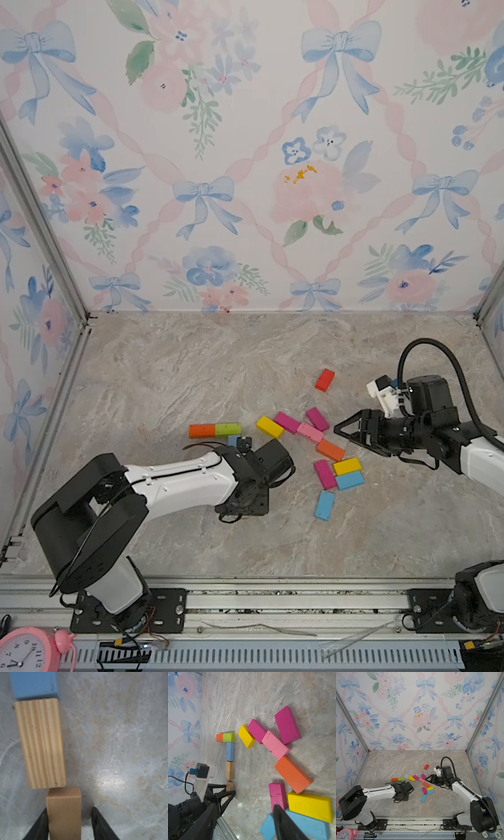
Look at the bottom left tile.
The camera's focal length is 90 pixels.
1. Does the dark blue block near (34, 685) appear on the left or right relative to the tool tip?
left
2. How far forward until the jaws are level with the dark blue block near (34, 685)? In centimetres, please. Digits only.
0.8
